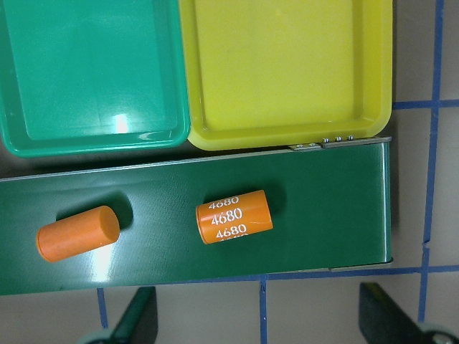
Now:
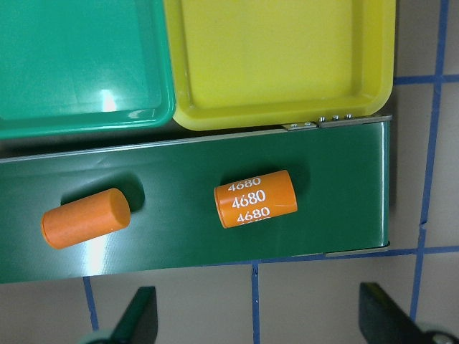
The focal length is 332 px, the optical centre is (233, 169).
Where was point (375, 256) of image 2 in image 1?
[379, 274]
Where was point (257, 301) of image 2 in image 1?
[264, 317]
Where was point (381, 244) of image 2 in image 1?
[384, 260]
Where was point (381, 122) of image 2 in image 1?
[380, 143]
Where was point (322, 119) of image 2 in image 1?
[326, 140]
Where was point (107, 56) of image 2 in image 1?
[129, 83]
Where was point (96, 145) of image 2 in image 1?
[115, 164]
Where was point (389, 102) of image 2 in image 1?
[389, 125]
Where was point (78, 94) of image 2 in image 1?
[101, 117]
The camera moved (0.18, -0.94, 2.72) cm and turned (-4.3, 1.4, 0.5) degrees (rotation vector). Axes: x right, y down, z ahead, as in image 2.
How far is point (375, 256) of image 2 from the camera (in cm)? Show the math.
Same point in image 1: (379, 274)
Lens distortion: small
With the camera's turn undone = (379, 274) rotated by (4.3, -1.4, -0.5) degrees = (367, 245)
Shift in y = 245 − 256 = -11 px
Pixels from centre = 245 − 169 = 76 px
Depth = (focal length × move down − pixels from centre × move ahead) / shift = (332 × (-0.94) − 76 × 2.72) / (-11) = (-312.08 − 206.72) / (-11) = -518.8 / (-11) = 47.2 cm
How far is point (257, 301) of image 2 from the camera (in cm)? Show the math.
Same point in image 1: (264, 317)
Lens distortion: small
With the camera's turn undone = (264, 317) rotated by (4.3, -1.4, -0.5) degrees = (256, 288)
Shift in y = 288 − 301 = -13 px
Pixels from centre = 288 − 169 = 119 px
Depth = (focal length × move down − pixels from centre × move ahead) / shift = (332 × (-0.94) − 119 × 2.72) / (-13) = (-312.08 − 323.68) / (-13) = -635.76 / (-13) = 48.9 cm
